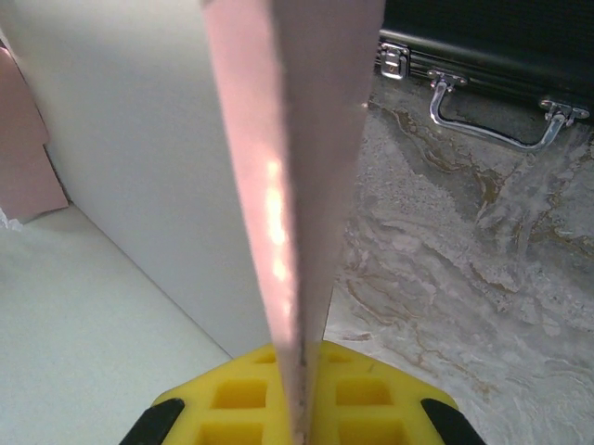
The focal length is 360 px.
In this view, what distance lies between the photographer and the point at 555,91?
27.9 centimetres

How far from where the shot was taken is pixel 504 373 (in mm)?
277

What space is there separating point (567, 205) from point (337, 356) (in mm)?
304

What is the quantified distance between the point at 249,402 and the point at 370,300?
25.6cm

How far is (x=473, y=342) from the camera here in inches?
11.31

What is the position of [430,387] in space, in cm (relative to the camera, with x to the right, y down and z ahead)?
(2.5, 3.1, 6.7)

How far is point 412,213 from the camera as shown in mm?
325

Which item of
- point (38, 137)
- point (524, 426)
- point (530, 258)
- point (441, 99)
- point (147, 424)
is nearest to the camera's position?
point (147, 424)

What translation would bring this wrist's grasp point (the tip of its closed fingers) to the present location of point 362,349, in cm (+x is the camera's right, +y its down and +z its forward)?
(5.4, 7.2, 21.4)

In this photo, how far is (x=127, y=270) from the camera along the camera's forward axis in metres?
0.170

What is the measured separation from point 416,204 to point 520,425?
7.38 inches

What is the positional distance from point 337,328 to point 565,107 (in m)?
0.258

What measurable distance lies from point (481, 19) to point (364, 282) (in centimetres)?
23.6

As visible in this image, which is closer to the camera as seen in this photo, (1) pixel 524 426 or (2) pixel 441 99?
(1) pixel 524 426

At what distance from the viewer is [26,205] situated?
0.195m

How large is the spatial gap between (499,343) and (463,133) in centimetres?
18.3

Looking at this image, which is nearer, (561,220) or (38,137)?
(38,137)

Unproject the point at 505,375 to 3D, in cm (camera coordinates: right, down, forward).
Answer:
(15.9, 11.7, 27.6)

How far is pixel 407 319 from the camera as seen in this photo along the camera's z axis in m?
0.304

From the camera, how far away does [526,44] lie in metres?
0.273

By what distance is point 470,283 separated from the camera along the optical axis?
299 millimetres

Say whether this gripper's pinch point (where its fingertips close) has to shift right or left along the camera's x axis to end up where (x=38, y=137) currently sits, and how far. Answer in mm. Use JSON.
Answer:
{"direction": "left", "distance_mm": 128}

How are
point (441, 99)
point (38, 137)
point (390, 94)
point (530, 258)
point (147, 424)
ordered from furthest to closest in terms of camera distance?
point (390, 94) > point (441, 99) > point (530, 258) > point (38, 137) > point (147, 424)

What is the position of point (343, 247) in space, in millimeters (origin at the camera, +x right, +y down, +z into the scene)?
(42, 23, 334)

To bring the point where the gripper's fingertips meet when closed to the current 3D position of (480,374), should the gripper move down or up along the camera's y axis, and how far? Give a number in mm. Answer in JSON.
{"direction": "down", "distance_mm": 83}

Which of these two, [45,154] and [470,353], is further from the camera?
[470,353]

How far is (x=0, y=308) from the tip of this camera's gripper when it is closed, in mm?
159
